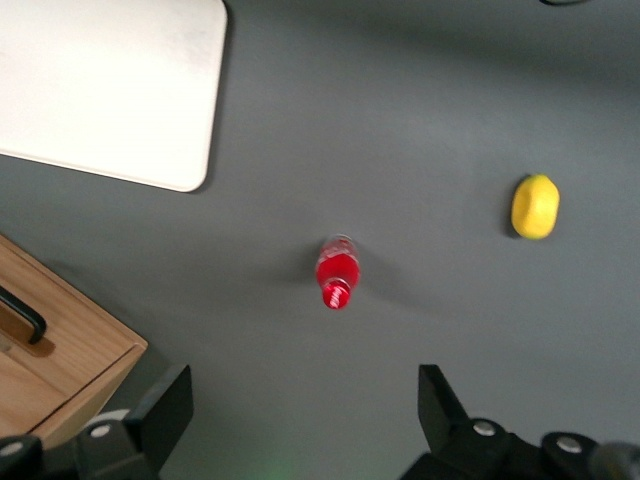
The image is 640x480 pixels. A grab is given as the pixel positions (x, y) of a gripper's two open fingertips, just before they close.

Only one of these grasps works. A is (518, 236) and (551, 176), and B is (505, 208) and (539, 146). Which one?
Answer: A

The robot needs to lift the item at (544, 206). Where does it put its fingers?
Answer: [[504, 204], [560, 210]]

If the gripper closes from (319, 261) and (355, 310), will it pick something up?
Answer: Yes

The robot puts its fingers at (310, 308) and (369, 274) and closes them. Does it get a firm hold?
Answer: Yes

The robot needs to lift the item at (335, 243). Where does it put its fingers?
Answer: [[312, 279], [360, 282]]

